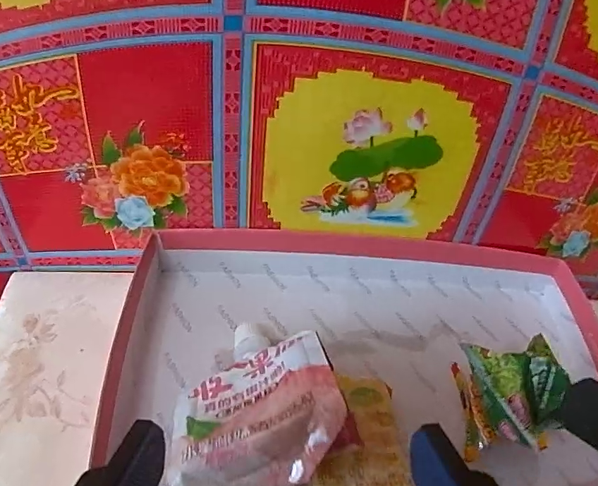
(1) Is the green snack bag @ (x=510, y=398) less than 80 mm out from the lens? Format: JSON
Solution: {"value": false}
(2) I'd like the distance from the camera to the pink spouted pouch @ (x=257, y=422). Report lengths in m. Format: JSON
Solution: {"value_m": 0.141}
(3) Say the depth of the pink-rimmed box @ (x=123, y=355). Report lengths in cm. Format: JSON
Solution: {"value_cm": 19.1}
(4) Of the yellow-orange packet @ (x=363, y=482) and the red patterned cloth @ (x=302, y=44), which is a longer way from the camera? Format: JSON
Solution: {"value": "red patterned cloth"}
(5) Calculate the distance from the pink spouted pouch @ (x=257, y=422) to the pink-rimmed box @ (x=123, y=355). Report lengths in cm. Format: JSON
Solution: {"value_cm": 8.7}
